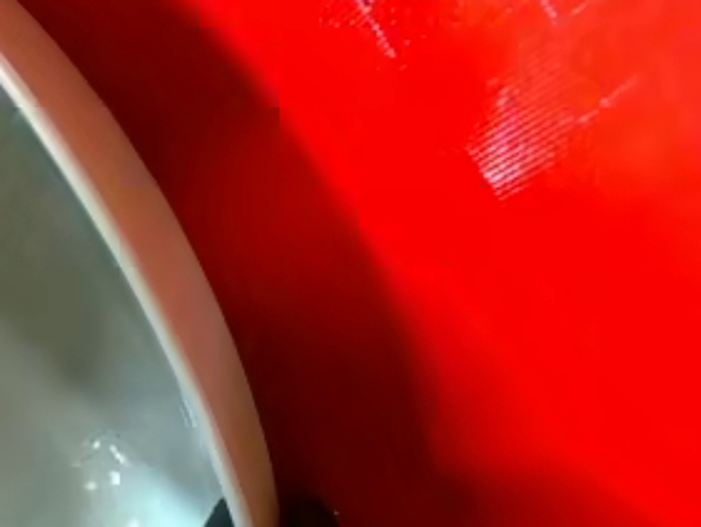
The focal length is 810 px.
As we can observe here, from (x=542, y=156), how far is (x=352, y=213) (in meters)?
0.020

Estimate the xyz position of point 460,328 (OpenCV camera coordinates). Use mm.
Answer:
(11, 6, 83)

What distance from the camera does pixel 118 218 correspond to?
0.085m

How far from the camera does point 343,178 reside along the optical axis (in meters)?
0.082

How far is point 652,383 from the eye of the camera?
0.254ft

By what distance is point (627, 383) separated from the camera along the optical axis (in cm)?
7.8

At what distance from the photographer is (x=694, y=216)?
71mm

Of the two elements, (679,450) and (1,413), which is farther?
(1,413)

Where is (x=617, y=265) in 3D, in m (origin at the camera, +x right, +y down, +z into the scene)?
(0.024, 0.000, 0.075)

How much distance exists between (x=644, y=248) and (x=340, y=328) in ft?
0.103

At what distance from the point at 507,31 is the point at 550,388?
0.034 m

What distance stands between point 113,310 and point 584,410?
0.174 feet

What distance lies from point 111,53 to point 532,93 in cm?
4.6

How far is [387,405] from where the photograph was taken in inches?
3.49

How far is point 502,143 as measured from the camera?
0.248 feet

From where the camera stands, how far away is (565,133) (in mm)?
73

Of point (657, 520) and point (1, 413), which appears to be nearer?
point (657, 520)

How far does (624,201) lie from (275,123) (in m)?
0.034

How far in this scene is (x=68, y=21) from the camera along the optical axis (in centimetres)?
8.9

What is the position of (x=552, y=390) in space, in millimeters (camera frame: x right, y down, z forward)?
(19, 12, 81)
